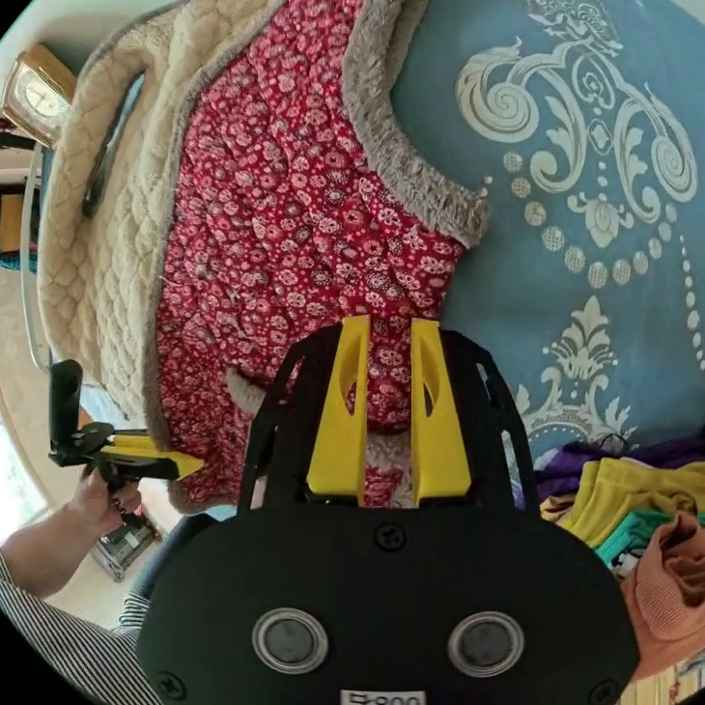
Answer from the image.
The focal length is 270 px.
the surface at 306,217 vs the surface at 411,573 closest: the surface at 411,573
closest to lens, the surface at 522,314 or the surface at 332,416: the surface at 332,416
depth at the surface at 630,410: 6 in
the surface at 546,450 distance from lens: 8 in
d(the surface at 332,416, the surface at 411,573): 2 in
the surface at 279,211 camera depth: 8 in
